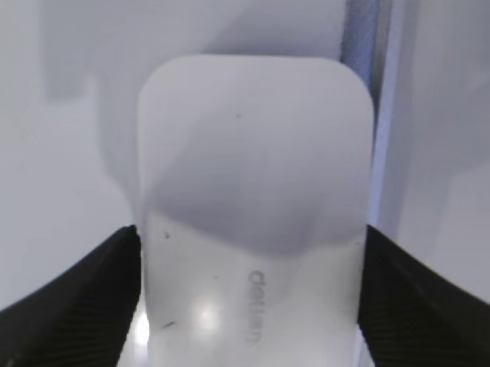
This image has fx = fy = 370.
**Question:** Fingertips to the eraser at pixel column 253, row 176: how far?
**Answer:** 3.1 centimetres.

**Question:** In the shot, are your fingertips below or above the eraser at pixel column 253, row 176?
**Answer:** Below.

